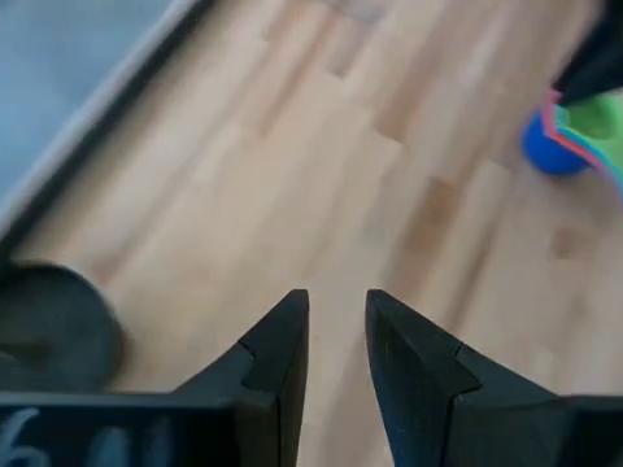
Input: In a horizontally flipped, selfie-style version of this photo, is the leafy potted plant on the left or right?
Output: right
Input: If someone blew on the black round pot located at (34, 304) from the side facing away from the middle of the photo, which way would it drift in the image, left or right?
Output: right
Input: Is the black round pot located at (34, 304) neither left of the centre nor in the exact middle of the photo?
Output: no
